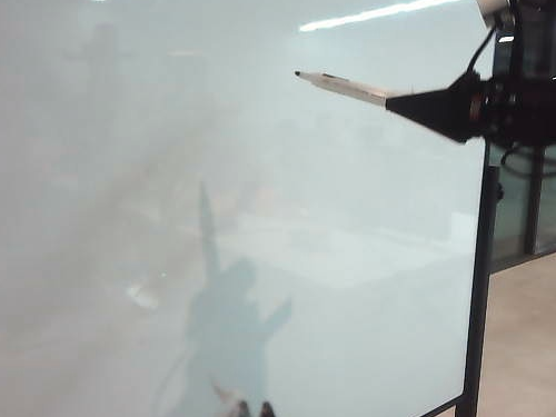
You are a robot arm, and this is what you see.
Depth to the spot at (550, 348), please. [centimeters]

277.2

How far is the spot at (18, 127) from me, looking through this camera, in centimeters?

47.7

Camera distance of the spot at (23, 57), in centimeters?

47.1

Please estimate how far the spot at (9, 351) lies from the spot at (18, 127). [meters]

0.215

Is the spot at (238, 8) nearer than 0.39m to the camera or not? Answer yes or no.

No

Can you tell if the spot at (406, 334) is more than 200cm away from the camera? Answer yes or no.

No

